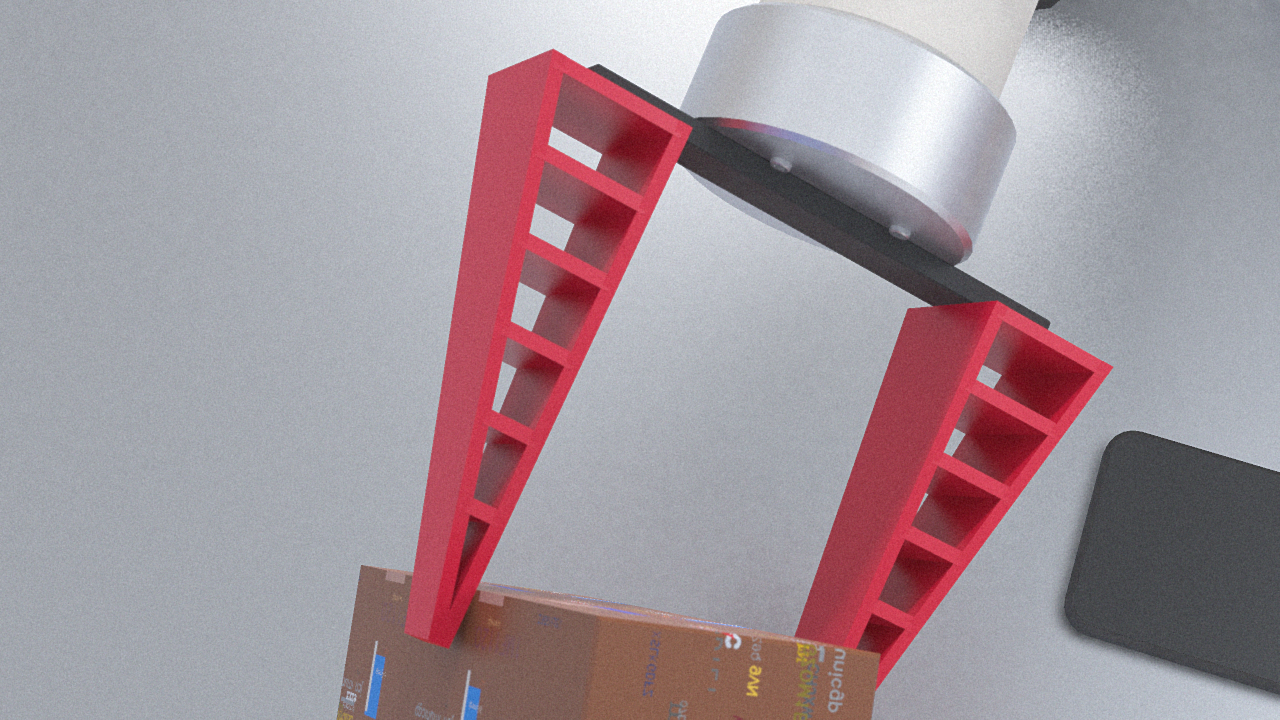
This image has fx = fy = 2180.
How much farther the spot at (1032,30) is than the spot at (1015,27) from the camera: 28 cm.
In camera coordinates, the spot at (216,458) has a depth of 74 cm.
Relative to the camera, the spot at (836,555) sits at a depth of 52 cm.
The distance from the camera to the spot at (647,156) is 48 cm.
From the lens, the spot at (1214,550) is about 71 cm away.
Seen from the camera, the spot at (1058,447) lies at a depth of 73 cm.
